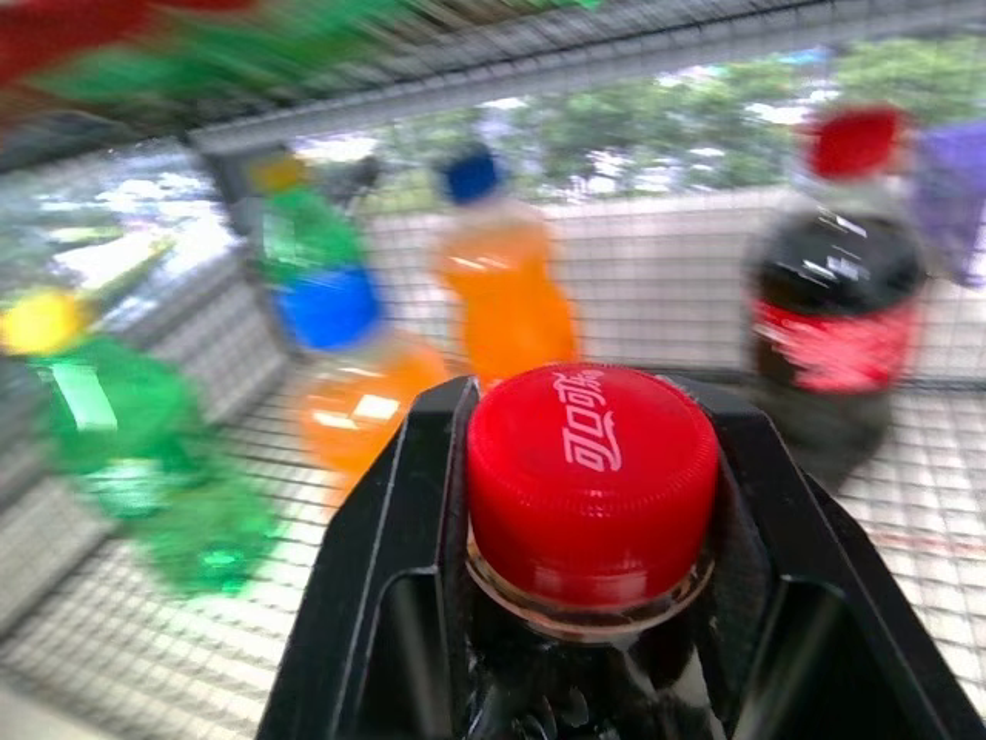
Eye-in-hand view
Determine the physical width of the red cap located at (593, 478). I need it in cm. Approximately 2.7 cm
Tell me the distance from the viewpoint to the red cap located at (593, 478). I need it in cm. Approximately 6.6 cm
